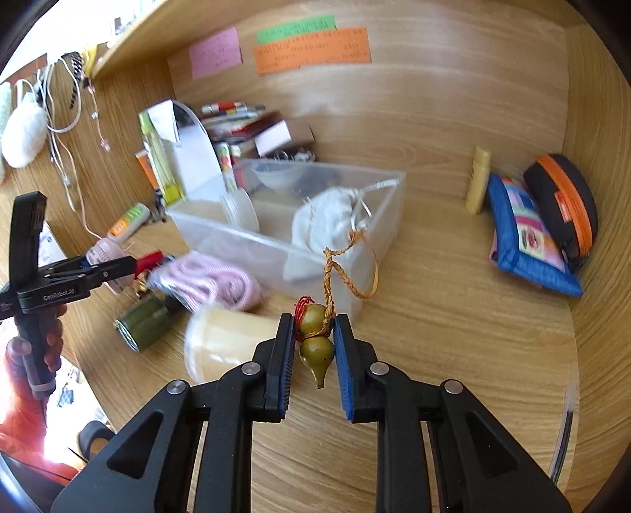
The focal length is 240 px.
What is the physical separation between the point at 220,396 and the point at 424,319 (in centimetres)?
19.5

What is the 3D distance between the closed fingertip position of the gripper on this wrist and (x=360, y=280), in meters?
0.078

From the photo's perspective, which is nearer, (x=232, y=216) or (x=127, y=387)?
(x=127, y=387)

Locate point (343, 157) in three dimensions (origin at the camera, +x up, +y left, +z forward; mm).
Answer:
(184, -56, 400)

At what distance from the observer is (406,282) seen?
239mm

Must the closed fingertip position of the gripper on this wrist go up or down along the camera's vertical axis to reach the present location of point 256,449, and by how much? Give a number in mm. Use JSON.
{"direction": "down", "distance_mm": 102}

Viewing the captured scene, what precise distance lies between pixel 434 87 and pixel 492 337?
33.2 centimetres

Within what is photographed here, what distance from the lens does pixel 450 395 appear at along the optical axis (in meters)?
0.059

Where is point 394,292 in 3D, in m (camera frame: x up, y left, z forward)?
(-0.030, -0.083, 0.232)

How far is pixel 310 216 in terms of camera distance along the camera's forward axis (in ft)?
0.909

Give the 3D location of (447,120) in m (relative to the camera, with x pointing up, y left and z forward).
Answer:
(0.211, -0.202, 0.276)

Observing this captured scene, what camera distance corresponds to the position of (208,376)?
0.140 meters

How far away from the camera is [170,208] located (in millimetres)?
279

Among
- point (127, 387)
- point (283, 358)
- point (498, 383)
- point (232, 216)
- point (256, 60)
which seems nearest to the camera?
point (283, 358)

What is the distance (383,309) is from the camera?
22.0 cm

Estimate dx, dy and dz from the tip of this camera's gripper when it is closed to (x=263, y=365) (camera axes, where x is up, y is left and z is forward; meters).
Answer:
(-0.001, 0.018, -0.048)

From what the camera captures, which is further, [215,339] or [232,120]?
[232,120]

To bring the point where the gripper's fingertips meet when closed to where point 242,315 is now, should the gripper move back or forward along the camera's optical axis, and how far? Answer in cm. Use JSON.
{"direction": "forward", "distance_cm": 3.9}

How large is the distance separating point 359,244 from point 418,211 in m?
0.208

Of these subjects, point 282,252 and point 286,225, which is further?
point 286,225

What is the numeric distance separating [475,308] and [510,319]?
0.045 m

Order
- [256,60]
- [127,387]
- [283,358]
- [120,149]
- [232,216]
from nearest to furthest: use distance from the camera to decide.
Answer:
1. [283,358]
2. [127,387]
3. [232,216]
4. [256,60]
5. [120,149]

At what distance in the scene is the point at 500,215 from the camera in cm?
21.7

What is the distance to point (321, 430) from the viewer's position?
14.7cm

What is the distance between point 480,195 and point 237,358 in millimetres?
356

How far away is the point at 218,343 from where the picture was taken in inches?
5.66

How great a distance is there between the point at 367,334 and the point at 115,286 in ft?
0.864
